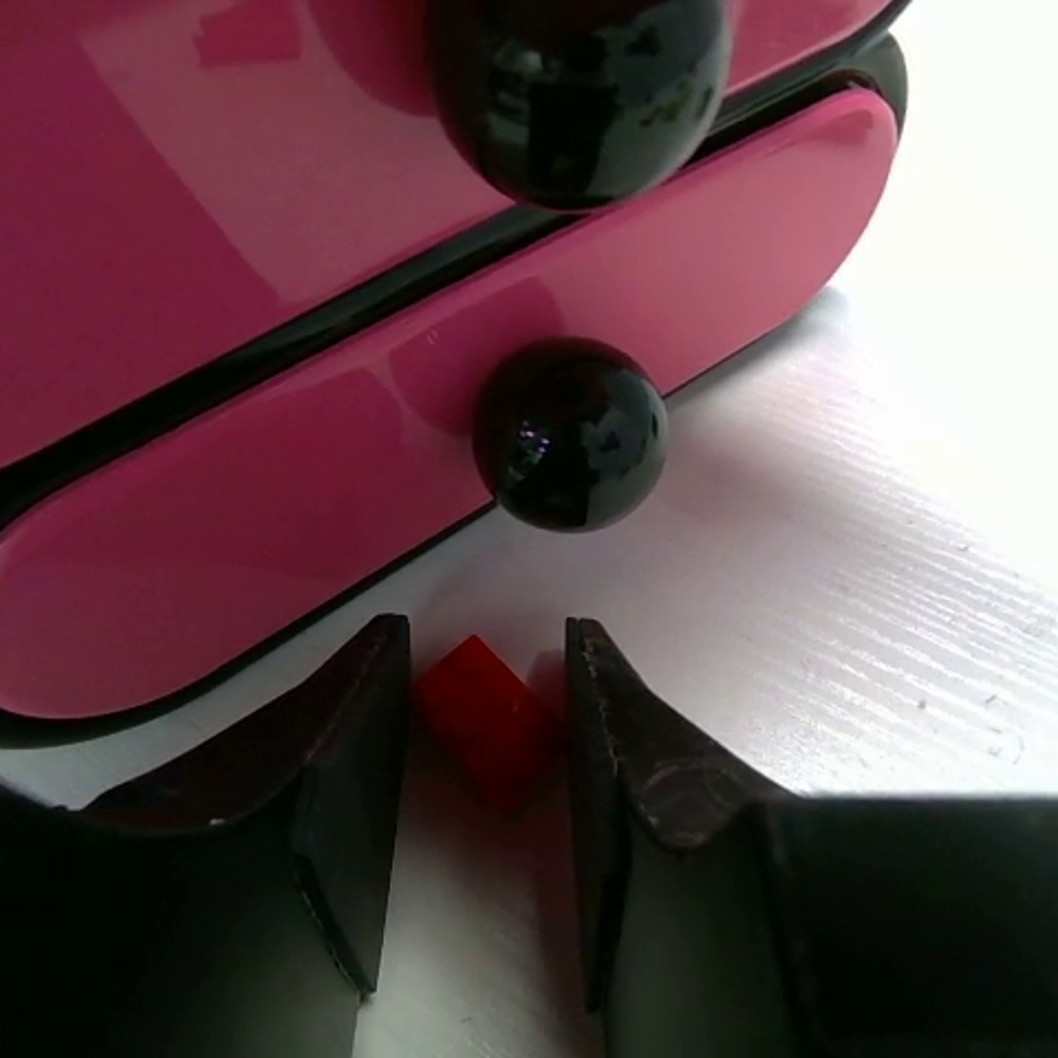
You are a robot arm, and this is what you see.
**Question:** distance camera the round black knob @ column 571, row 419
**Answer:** 123 millimeters.

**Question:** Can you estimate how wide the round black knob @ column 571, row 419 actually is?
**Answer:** 29 millimeters.

